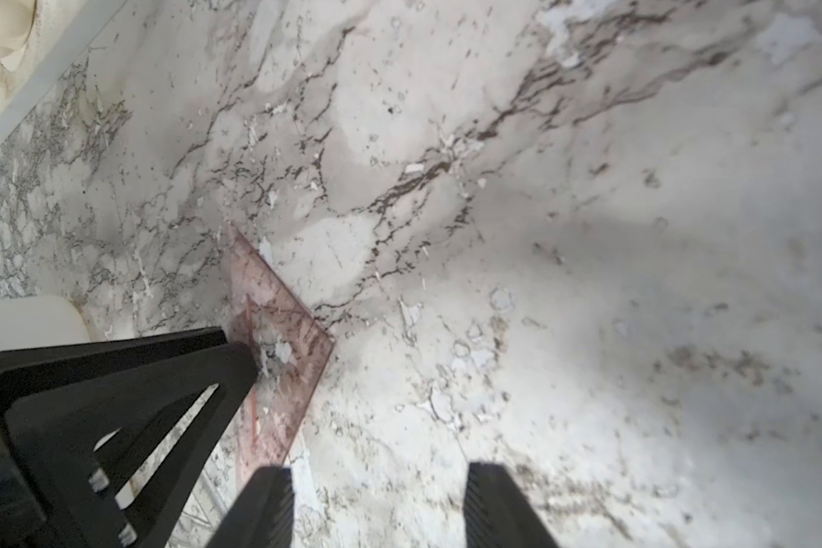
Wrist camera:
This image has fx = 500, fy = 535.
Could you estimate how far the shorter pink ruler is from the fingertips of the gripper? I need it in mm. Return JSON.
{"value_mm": 106}
